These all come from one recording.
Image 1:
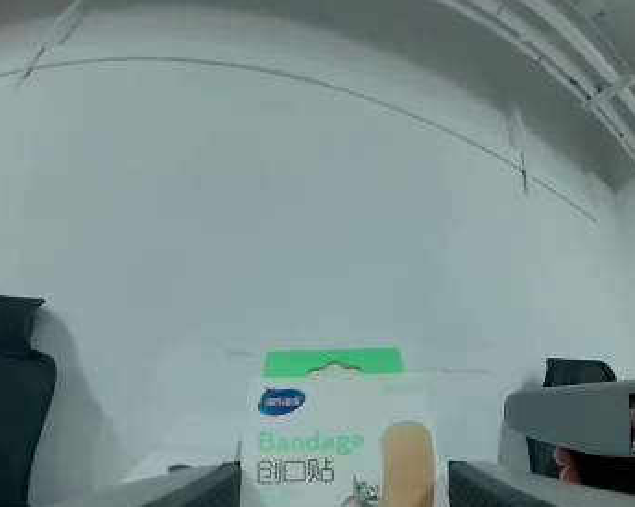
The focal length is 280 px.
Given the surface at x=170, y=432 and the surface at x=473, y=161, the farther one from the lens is the surface at x=473, y=161.
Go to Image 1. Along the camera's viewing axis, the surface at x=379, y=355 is 10.2 cm out.
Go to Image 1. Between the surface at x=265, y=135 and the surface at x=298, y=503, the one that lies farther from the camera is the surface at x=265, y=135.
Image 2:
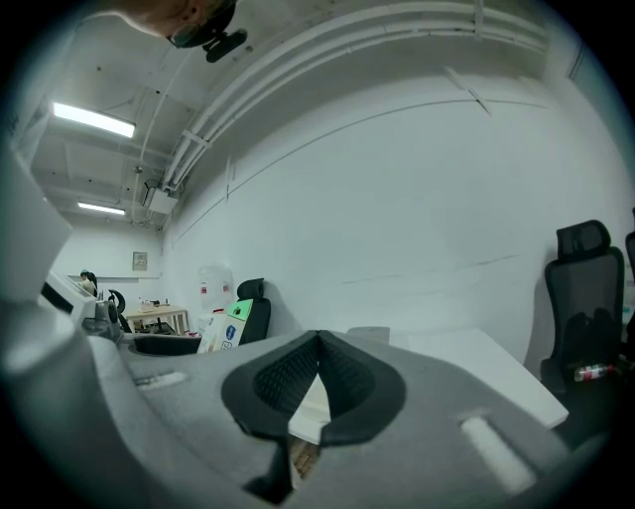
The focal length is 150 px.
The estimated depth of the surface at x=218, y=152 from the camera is 192.2 cm.
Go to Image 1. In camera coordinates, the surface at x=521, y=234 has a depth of 118.3 cm.
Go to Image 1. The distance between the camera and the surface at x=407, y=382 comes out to 9.1 cm.
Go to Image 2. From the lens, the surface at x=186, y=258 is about 205.0 cm away.
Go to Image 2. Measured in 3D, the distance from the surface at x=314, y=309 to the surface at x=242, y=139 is 221.8 cm.
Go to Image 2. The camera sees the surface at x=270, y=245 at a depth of 112.0 cm.
